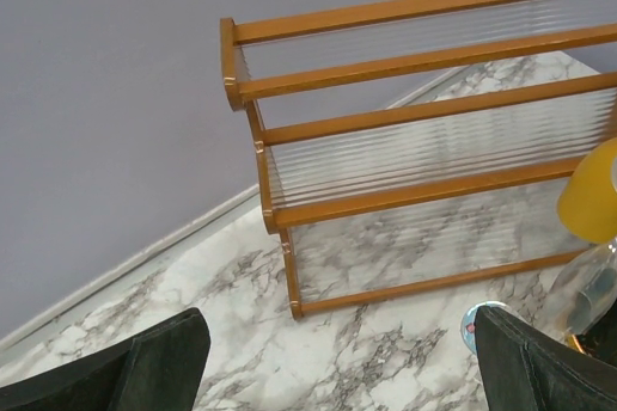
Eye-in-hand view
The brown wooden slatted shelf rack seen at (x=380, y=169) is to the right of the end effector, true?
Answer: Yes.
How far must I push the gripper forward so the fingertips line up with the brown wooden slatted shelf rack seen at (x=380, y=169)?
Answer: Roughly 35.1 cm.
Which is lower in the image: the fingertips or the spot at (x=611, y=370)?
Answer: The spot at (x=611, y=370).
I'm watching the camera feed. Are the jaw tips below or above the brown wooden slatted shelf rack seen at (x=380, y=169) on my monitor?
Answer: Below.
